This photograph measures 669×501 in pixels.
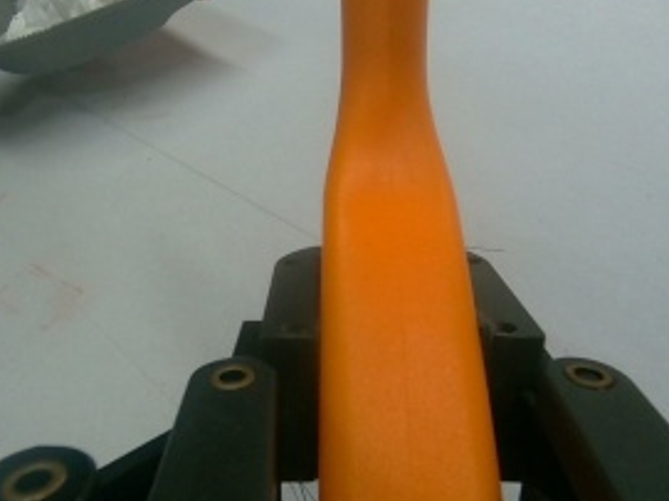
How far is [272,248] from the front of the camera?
0.244 meters

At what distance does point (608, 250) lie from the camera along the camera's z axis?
0.214 meters

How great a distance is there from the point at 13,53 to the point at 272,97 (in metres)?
0.154

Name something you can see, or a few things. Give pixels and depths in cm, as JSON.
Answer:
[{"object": "orange handle", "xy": [401, 373], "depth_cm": 7.2}]

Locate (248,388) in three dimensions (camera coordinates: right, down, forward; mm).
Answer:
(-11, 18, 69)

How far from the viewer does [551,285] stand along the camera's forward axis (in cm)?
20.8

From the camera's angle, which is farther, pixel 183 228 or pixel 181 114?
pixel 181 114

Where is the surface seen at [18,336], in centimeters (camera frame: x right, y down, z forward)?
(-14.0, 3.8, 23.4)

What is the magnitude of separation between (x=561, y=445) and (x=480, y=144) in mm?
224

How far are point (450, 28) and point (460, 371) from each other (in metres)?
0.328

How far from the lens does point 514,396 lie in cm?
7.8

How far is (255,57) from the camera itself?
1.206 feet

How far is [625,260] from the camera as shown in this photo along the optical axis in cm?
20.9

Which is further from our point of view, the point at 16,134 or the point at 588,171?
the point at 16,134

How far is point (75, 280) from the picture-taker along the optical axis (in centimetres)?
25.2

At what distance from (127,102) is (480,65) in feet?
0.743

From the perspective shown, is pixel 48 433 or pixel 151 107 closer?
pixel 48 433

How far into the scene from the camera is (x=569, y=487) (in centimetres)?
6.5
